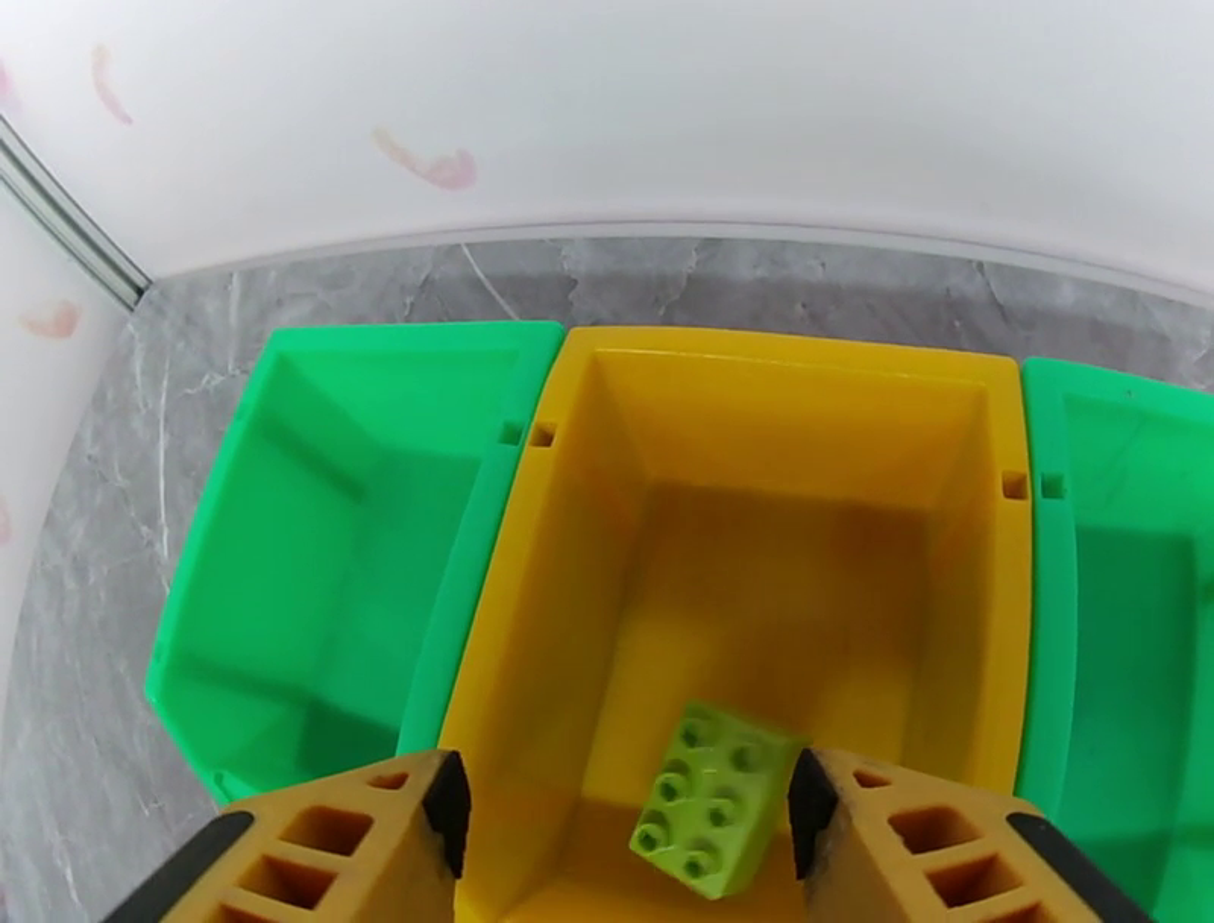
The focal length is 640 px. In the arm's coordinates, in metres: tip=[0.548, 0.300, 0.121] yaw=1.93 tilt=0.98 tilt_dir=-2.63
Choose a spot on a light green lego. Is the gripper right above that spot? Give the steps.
Light green lego: pixel (706, 825)
Where the gripper would land: (698, 775)
Gap right in the image ≈ 0.002 m
Gap up in the image ≈ -0.015 m
Image right, in the arm's axes = (cos(yaw), sin(yaw)) = (cos(1.93), sin(1.93)) = (-0.352, 0.936)
Image up, in the arm's axes = (-sin(yaw), cos(yaw)) = (-0.936, -0.352)
Move = gap right · image right + gap up · image up = 0.002 · (-0.352, 0.936) + (-0.015) · (-0.936, -0.352) = (0.013, 0.007) m
Goal = tip + move = (0.548, 0.300) + (0.013, 0.007) = (0.561, 0.307) m
Length of the move = √(0.013² + 0.007²) = 0.015 m
Lined up (within 0.02 m)? 0.015 < 0.02, so yes
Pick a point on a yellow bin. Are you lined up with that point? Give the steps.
Yellow bin: pixel (768, 527)
Where the gripper would land: (698, 775)
Gap right in the image ≈ 0.024 m
Gap up in the image ≈ 0.079 m
Image right, in the arm's axes = (cos(yaw), sin(yaw)) = (cos(1.93), sin(1.93)) = (-0.352, 0.936)
Image up, in the arm's axes = (-sin(yaw), cos(yaw)) = (-0.936, -0.352)
Move = gap right · image right + gap up · image up = 0.024 · (-0.352, 0.936) + 0.079 · (-0.936, -0.352) = (-0.082, -0.005) m
Goal = tip + move = (0.548, 0.300) + (-0.082, -0.005) = (0.466, 0.295) m
Length of the move = √((-0.082)² + (-0.005)²) = 0.082 m
Lined up (within 0.02 m)? 0.082 ≥ 0.02, so no
